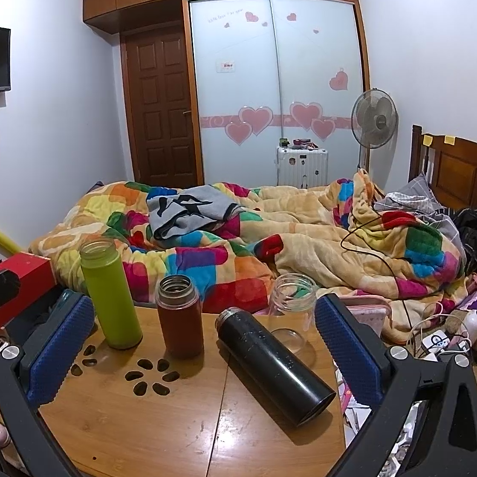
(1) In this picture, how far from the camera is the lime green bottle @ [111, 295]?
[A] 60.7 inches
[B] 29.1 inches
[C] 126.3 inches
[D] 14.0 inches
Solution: [D] 14.0 inches
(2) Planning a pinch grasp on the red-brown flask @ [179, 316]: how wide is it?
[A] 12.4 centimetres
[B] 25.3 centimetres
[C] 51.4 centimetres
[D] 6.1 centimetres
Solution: [D] 6.1 centimetres
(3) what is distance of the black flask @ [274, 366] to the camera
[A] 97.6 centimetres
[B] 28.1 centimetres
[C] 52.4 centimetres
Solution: [B] 28.1 centimetres
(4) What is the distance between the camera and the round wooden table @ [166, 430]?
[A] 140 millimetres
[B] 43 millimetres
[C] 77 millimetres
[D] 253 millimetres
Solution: [D] 253 millimetres
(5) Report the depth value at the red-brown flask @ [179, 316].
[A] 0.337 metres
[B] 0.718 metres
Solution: [A] 0.337 metres
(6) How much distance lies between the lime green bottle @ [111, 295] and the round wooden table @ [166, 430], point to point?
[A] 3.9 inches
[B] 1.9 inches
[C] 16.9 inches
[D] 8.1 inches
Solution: [D] 8.1 inches
